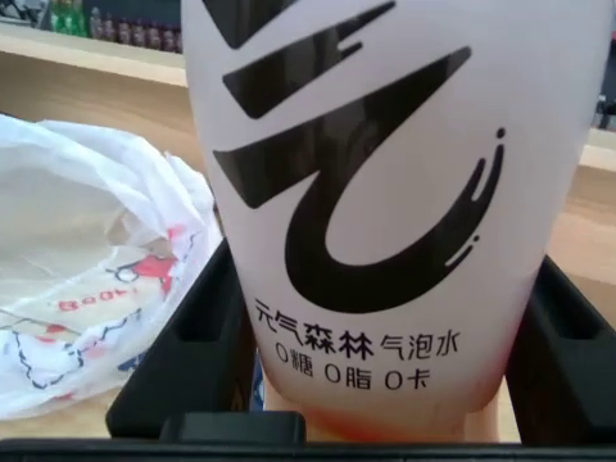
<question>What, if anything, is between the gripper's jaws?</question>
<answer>A white cup with black and Chinese lettering on it is between the dark jaws.</answer>
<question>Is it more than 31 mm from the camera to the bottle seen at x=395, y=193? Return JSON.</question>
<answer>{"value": true}</answer>
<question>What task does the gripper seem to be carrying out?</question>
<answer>It seems to be grasping a cup, perhaps to pick it up or put it down.</answer>
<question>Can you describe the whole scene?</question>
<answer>A white cup printed with a bold black character fills the middle of the view, between dark gripper jaws. A crumpled white plastic bag with red and blue prints lies to the left on a light wooden surface. Small bottles stand in a row in the background at the upper left.</answer>
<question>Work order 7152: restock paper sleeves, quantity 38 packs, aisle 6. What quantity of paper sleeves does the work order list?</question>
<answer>38 packs</answer>
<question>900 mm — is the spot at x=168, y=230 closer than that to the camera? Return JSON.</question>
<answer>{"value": true}</answer>
